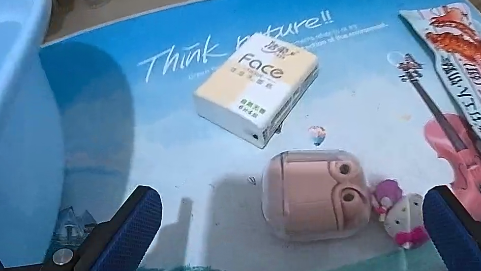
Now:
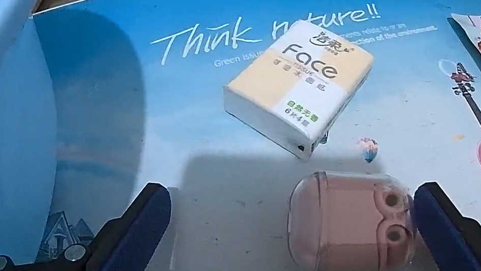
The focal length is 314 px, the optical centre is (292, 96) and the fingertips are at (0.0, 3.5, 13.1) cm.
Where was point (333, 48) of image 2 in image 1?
[281, 53]
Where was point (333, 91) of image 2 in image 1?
[279, 88]
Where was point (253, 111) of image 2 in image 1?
[216, 111]
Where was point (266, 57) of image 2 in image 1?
[225, 67]
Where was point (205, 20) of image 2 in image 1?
[180, 41]
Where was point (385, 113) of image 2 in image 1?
[336, 103]
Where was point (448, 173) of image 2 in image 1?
[397, 149]
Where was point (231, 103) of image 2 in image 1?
[200, 106]
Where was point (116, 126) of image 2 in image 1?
[111, 135]
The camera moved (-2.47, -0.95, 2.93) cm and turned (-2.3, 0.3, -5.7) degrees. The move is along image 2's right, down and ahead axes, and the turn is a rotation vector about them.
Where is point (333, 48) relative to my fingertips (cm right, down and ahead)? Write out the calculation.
Match in image 1: (281, 53)
Lens distortion: small
Corrected for the turn = (281, 53) rotated by (2.3, -0.3, 5.7) degrees = (284, 39)
Parallax in x = 284 − 333 = -49 px
Pixels from centre = 284 − 292 = -8 px
Depth = (focal length × move right − pixels from centre × move ahead) ÷ parallax = (314 × (-2.47) − (-8) × 2.93) ÷ (-49) = (-775.58 − (-23.44)) ÷ (-49) = -752.14 ÷ (-49) = 15.3 cm
Right of the camera = (x − centre x) × depth ÷ focal length = (333 − 292) × 15.3 ÷ 314 = 2.0 cm
Down from the camera = (y − centre y) × depth ÷ focal length = (48 − 96) × 15.3 ÷ 314 = -2.3 cm
Offset = (right, down, depth) − fingertips = (2.0, -2.3, 15.3) − (0.0, 3.5, 13.1) = (2.0, -5.8, 2.2) cm
Would the fingertips close on that exact spot? no
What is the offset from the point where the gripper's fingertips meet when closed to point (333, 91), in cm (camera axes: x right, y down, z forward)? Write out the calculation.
Match in image 1: (279, 88)
Lens distortion: small
Corrected for the turn = (279, 88) rotated by (2.3, -0.3, 5.7) degrees = (279, 74)
Parallax in x = 279 − 333 = -54 px
Pixels from centre = 279 − 292 = -13 px
Depth = (focal length × move right − pixels from centre × move ahead) ÷ parallax = (314 × (-2.47) − (-13) × 2.93) ÷ (-54) = (-775.58 − (-38.09)) ÷ (-54) = -737.49 ÷ (-54) = 13.7 cm
Right of the camera = (x − centre x) × depth ÷ focal length = (333 − 292) × 13.7 ÷ 314 = 1.8 cm
Down from the camera = (y − centre y) × depth ÷ focal length = (91 − 96) × 13.7 ÷ 314 = -0.2 cm
Offset = (right, down, depth) − fingertips = (1.8, -0.2, 13.7) − (0.0, 3.5, 13.1) = (1.8, -3.7, 0.6) cm
Would the fingertips close on that exact spot? no
